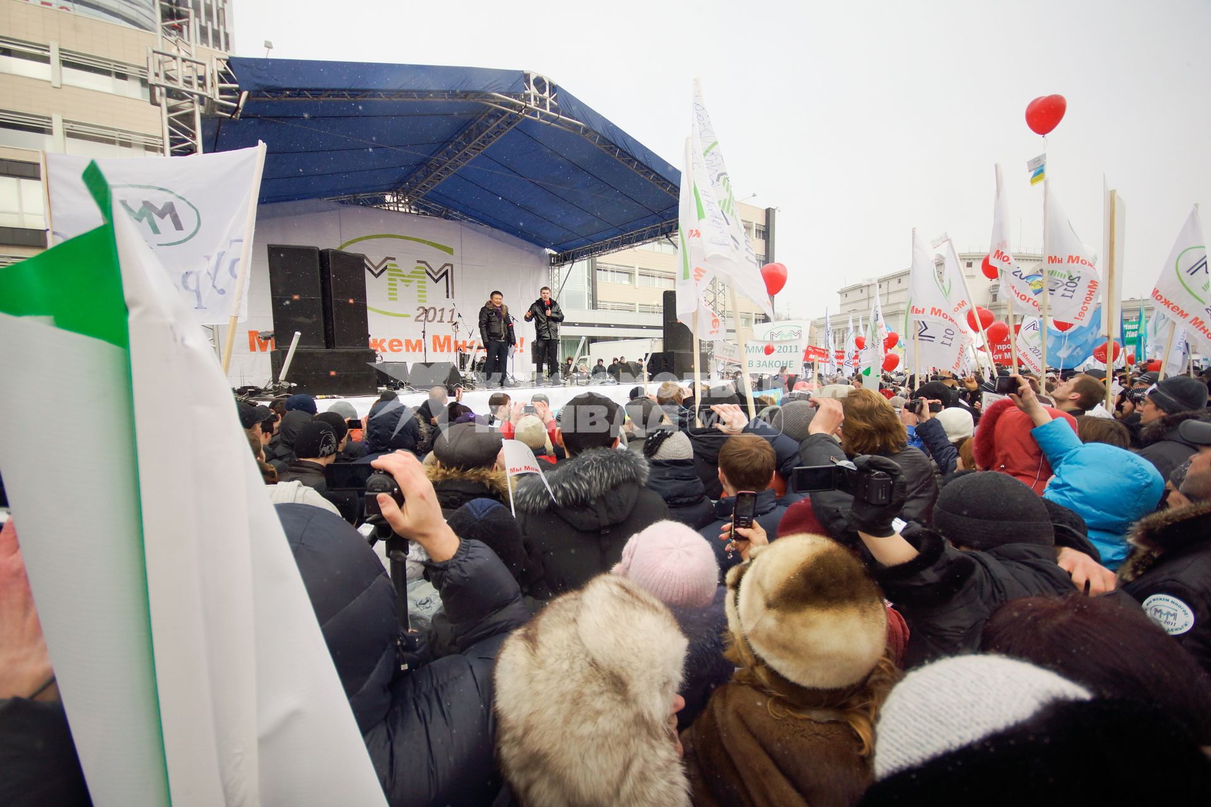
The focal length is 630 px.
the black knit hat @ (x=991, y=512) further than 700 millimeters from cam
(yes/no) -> yes
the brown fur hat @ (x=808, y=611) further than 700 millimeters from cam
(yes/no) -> yes
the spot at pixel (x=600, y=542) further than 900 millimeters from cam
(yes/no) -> yes
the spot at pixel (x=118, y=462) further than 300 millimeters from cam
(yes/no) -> yes
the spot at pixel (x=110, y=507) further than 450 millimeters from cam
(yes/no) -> yes
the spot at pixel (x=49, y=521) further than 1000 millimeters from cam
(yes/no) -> no
